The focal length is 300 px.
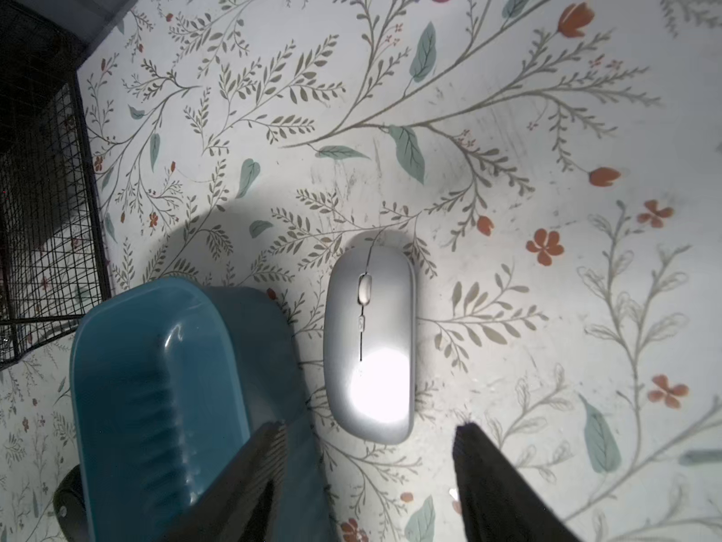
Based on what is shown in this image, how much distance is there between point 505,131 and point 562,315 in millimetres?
96

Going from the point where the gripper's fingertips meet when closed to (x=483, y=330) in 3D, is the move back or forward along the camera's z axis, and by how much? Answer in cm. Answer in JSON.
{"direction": "forward", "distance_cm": 7.3}

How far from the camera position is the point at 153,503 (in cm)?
25.0

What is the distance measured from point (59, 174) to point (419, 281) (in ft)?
1.423

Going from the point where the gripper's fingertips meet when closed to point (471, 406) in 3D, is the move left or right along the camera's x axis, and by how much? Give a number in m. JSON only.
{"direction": "right", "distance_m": 0.059}

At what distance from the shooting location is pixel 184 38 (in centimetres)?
26.9

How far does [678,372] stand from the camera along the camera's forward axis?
0.133 metres

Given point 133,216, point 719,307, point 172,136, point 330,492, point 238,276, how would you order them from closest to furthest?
1. point 719,307
2. point 330,492
3. point 238,276
4. point 172,136
5. point 133,216

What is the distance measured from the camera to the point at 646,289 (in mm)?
137

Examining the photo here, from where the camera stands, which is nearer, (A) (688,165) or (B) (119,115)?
(A) (688,165)

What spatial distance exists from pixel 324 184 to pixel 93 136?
0.296m

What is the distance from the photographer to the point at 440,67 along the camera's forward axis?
17.5 centimetres

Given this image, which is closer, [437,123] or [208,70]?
[437,123]

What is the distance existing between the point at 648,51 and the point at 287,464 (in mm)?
267

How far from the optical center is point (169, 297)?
22.2 centimetres

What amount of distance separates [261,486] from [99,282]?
0.342m

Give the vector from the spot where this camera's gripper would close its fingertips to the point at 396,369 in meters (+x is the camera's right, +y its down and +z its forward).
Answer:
(0.016, 0.002, 0.073)

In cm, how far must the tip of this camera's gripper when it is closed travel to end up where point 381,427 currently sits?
8.9

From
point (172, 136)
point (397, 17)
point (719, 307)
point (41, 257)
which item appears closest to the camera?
point (719, 307)

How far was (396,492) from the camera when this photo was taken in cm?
19.4

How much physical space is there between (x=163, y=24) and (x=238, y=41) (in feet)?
0.327

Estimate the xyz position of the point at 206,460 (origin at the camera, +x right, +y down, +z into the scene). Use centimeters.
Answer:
(-13.0, 15.0, 26.5)

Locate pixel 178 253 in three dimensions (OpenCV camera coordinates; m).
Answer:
(-0.163, -0.015, 0.278)

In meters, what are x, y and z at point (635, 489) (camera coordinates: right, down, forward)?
(0.130, 0.097, 0.141)

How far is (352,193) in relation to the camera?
0.202 m

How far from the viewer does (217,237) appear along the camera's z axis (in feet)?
0.843
